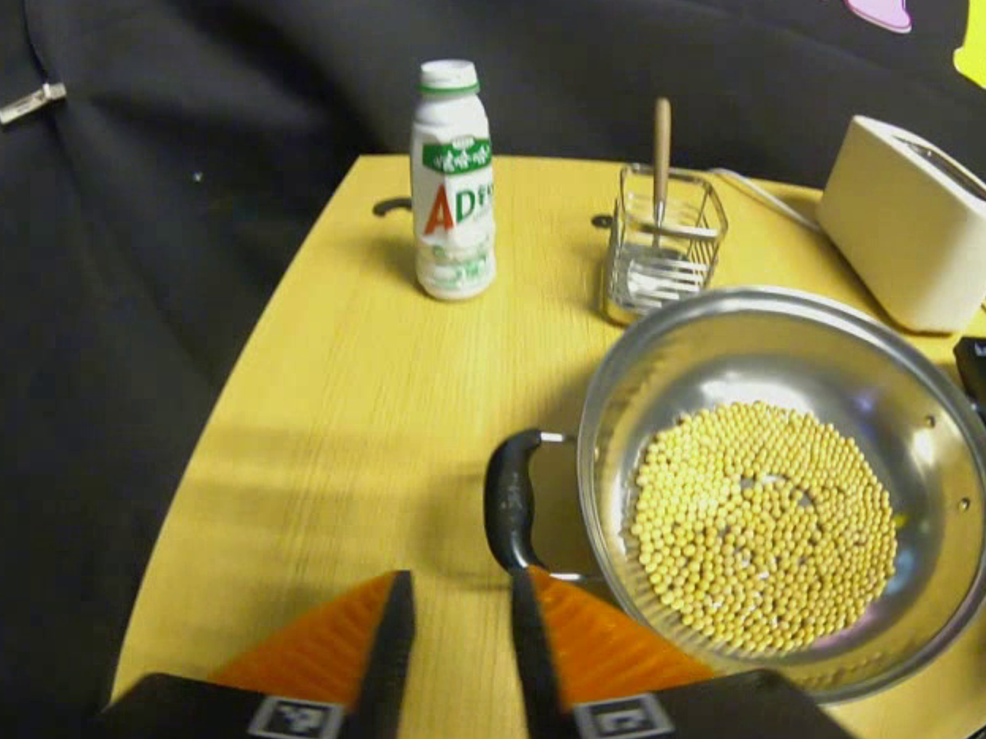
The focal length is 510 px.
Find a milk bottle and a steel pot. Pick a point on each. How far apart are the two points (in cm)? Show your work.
Milk bottle: pixel (453, 181), depth ≈ 31.2 cm
Steel pot: pixel (714, 360), depth ≈ 31.3 cm
Offset across the image ≈ 21.6 cm
Depth offset = 31.3 - 31.2 = 0.1 cm
Total distance = √(offset across the image² + depth offset²) = √(21.6² + 0.1²) = 21.6 cm
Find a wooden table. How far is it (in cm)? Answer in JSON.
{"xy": [350, 447], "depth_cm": 29.7}
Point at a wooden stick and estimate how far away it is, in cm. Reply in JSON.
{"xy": [662, 138], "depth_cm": 35.6}
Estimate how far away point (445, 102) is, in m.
0.280
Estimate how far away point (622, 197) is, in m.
0.336
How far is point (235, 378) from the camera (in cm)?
32.9
